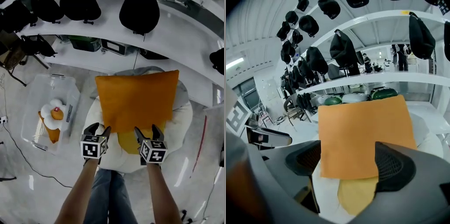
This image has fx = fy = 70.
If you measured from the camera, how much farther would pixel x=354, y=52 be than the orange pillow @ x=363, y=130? 0.043 meters
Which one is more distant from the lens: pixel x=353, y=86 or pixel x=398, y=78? pixel x=353, y=86
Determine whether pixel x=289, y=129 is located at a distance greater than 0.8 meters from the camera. yes
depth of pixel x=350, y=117 0.295 meters
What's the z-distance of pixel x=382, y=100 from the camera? 0.282 meters
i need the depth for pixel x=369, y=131 0.249 meters
